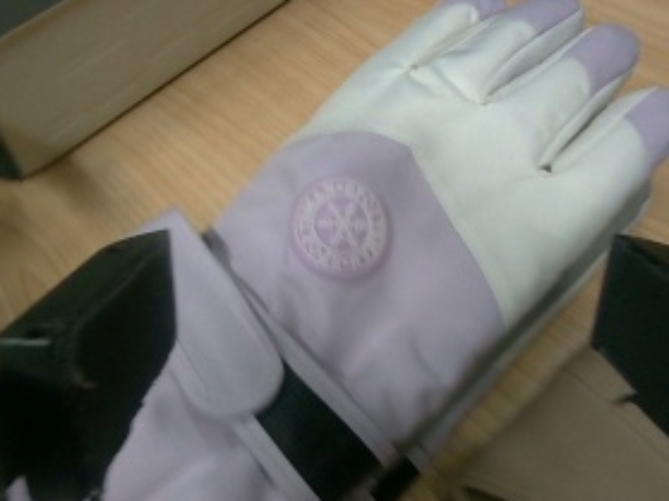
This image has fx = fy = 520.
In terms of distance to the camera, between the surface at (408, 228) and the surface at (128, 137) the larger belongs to the surface at (128, 137).
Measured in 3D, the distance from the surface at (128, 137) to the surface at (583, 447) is 25.6 cm.
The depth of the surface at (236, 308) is 14.1 cm.
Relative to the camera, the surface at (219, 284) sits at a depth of 14.5 cm.
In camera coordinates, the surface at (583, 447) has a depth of 17.3 cm.
